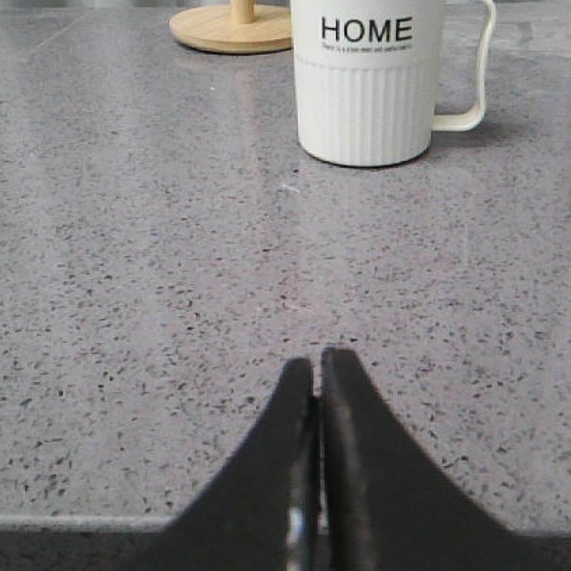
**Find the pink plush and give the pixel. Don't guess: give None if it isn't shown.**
None

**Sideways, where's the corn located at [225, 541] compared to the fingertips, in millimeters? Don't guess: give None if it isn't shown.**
None

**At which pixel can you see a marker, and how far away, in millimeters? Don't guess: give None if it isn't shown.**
None

